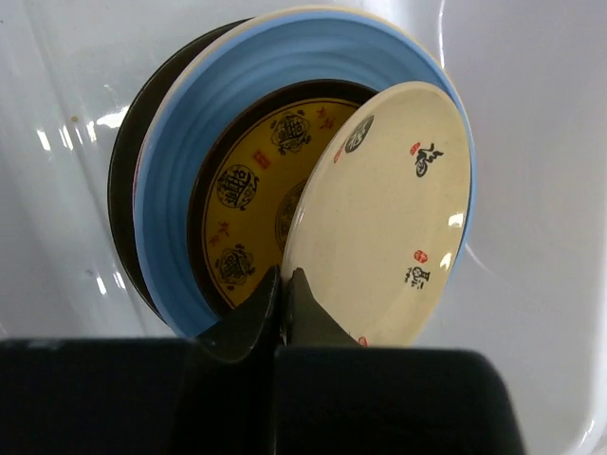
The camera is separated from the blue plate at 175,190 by 168mm.
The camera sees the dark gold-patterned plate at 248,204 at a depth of 187mm.
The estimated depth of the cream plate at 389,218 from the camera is 200mm.
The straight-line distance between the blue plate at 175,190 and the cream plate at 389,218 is 110mm.
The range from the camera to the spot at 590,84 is 176mm.
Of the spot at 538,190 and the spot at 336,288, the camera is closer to the spot at 336,288.
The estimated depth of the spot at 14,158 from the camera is 203mm.
